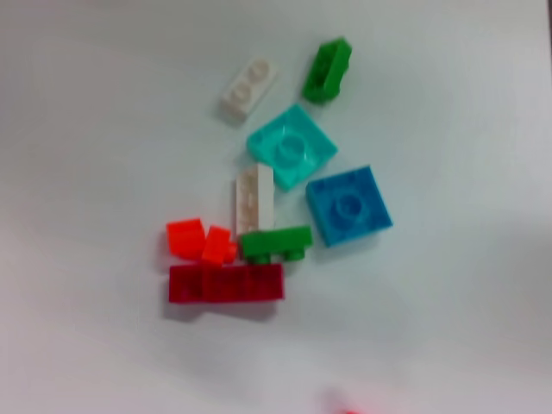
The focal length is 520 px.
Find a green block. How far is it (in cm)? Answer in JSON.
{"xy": [330, 65], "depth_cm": 26.1}
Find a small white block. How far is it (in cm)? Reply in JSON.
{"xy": [252, 84], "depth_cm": 25.3}
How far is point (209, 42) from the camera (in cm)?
26.6
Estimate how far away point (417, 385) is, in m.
0.230
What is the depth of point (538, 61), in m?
0.292
